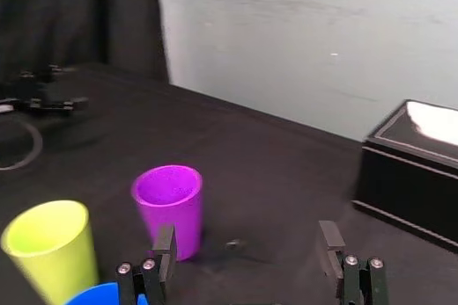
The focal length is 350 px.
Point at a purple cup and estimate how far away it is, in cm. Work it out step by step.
Pixel: (170, 207)
Opposite edges: (140, 212), (201, 212)
Size in pixels = 201 − 140 = 61 px
Actual size ≈ 5.7 cm
Depth = focal length × actual size ÷ size in pixels = 350 × 5.7 ÷ 61 = 32.7 cm
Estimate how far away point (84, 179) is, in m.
0.482
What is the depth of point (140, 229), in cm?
39.2
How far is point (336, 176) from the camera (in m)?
0.458
